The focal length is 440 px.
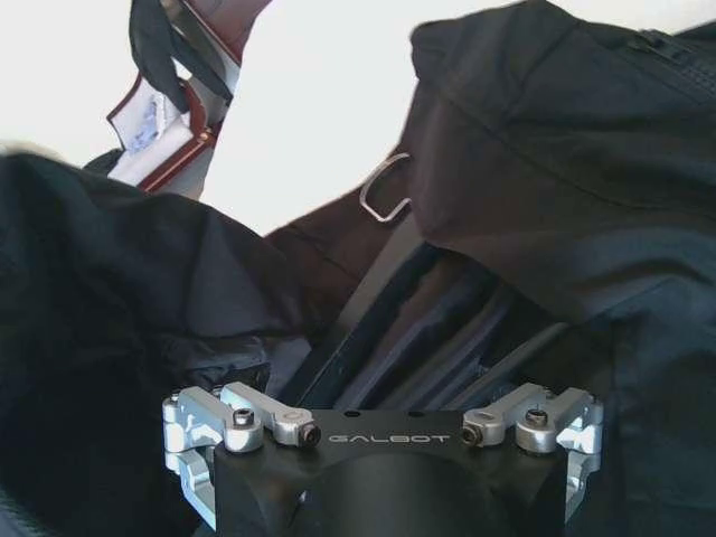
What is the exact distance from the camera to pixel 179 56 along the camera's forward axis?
2.354 m

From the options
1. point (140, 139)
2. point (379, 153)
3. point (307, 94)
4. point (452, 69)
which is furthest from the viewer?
point (140, 139)

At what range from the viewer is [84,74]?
10.383ft

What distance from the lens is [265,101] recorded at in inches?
27.59

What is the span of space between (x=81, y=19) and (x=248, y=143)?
10.682 feet

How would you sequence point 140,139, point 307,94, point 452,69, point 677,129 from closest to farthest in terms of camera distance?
point 677,129 → point 452,69 → point 307,94 → point 140,139

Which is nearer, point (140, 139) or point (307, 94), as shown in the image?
point (307, 94)

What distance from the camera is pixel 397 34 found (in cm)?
50.5

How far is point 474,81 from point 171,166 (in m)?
2.986

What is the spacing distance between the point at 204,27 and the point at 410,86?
272.6cm

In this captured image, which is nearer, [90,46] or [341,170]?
[341,170]

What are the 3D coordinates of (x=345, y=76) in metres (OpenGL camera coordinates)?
(-0.010, 0.235, -0.526)

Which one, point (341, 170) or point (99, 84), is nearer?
point (341, 170)

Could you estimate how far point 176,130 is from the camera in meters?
2.726

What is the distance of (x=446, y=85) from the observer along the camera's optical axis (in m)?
0.282

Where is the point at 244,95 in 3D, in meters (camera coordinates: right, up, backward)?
(-0.209, 0.337, -0.837)

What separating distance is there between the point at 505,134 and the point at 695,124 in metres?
0.083

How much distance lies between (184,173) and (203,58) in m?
1.118

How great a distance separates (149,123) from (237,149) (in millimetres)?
2698

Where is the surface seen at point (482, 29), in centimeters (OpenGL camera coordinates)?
(8.1, 15.2, -27.3)

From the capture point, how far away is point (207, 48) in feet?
8.807

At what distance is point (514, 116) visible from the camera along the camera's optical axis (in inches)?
9.12

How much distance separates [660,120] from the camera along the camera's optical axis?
186 mm
